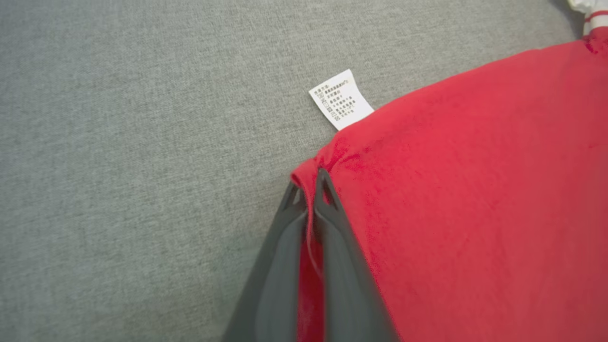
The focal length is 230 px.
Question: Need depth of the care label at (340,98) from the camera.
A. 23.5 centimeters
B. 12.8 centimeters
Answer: B

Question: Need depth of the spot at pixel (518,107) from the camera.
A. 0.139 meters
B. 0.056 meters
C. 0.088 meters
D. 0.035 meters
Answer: A

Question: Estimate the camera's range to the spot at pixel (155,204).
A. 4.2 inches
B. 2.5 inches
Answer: A

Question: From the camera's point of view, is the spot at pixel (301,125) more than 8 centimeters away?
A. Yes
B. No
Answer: A

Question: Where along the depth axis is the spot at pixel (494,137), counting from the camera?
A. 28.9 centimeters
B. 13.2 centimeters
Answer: B

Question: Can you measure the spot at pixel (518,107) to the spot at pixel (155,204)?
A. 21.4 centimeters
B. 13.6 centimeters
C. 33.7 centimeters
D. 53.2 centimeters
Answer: A

